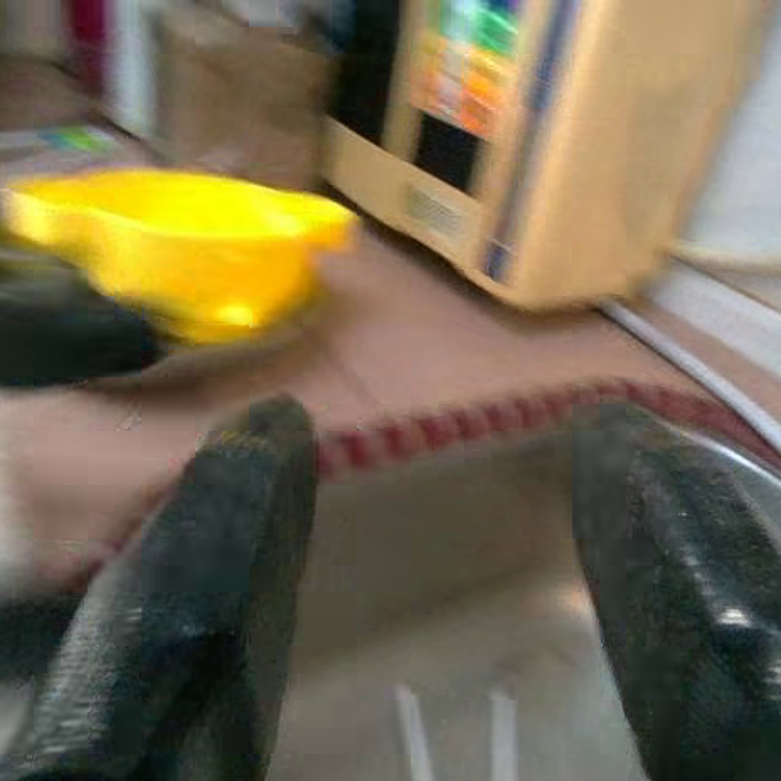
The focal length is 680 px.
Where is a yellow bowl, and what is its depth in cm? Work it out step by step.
Location: (211, 251)
Edges: (6, 221), (315, 280)
Apparent span = √((315 − 6)² + (280 − 221)²) = 315 px
Actual span ≈ 13.1 cm
Distance = focal length × actual span / apparent span = 680 × 13.1 / 315 = 28.3 cm
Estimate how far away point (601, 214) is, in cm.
36.7
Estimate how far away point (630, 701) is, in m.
0.073
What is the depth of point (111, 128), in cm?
57.7
